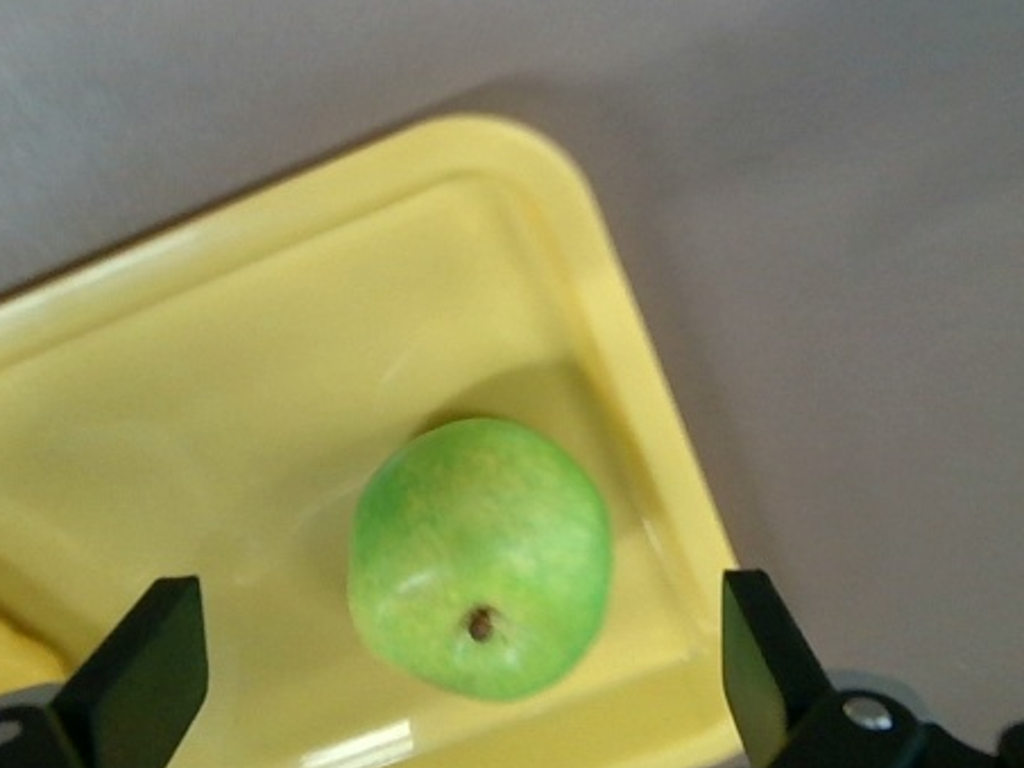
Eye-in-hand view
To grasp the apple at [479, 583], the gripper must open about 7.9 cm.
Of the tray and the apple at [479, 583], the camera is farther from the tray.
